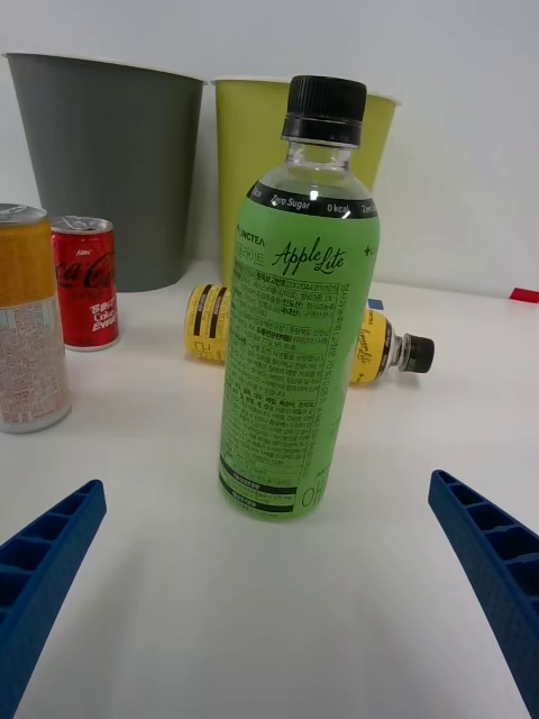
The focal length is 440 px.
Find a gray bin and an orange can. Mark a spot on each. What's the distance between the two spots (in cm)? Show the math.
Gray bin: pixel (112, 169), depth ≈ 44.1 cm
Orange can: pixel (28, 320), depth ≈ 24.8 cm
Gap across the image ≈ 17.2 cm
Depth gap = 44.1 − 24.8 = 19.3 cm
Total distance = √(gap across the image² + depth gap²) = √(17.2² + 19.3²) = 25.9 cm
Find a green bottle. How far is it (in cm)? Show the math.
Position in the image: (301, 337)
Edge pixels: (260, 517), (333, 79)
Size in pixels = √((333 − 260)² + (517 − 79)²) = 444 px
True size ≈ 20.2 cm
Depth = focal length × true size / size in pixels = 440 × 20.2 / 444 = 20.0 cm
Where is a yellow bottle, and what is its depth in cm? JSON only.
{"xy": [382, 343], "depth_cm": 35.0}
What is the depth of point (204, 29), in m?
0.526
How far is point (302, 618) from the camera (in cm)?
19.4
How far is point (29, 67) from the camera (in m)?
0.395
